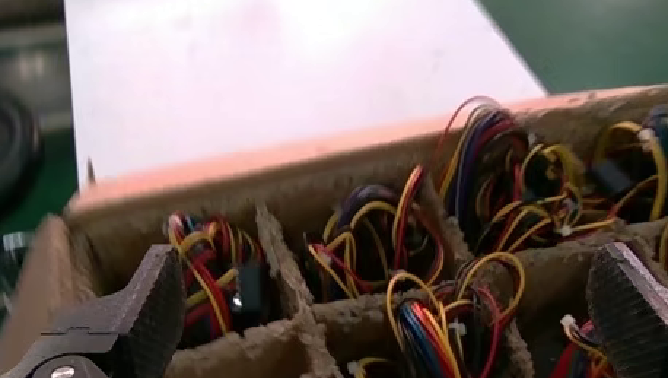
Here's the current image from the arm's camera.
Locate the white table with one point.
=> 274,31
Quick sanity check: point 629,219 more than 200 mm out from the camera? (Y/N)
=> Y
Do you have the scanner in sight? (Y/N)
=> N
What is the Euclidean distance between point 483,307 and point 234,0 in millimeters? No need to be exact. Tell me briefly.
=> Looks like 673 mm.
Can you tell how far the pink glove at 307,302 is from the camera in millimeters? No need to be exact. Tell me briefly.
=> There isn't a pink glove in this view.
